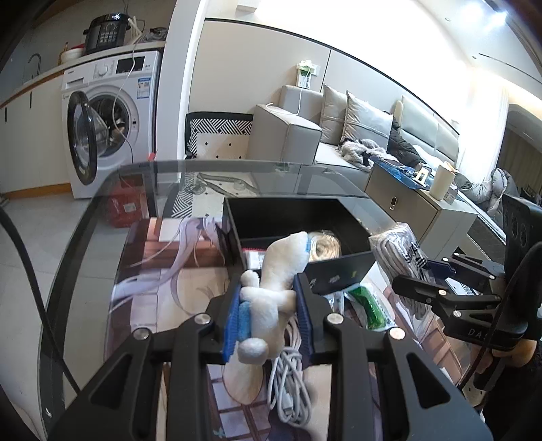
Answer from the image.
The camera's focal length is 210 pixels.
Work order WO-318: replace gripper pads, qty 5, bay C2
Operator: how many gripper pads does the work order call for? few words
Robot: 5 gripper pads
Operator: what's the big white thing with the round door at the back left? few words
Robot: A front-loading washing machine
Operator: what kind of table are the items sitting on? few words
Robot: A glass-topped table
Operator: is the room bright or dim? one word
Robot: Bright
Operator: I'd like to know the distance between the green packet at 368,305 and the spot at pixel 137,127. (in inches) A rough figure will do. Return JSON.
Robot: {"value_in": 46}
